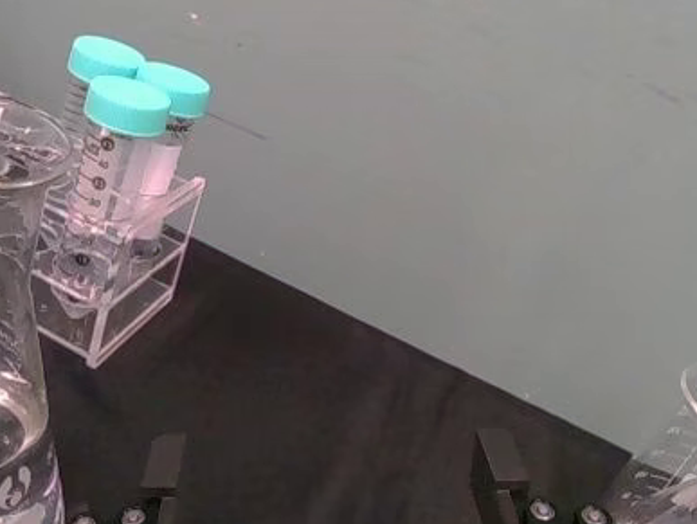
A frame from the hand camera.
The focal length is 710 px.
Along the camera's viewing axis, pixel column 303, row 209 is 0.730 metres out.
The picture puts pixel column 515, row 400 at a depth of 0.421 metres.
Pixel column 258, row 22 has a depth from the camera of 0.660 metres.
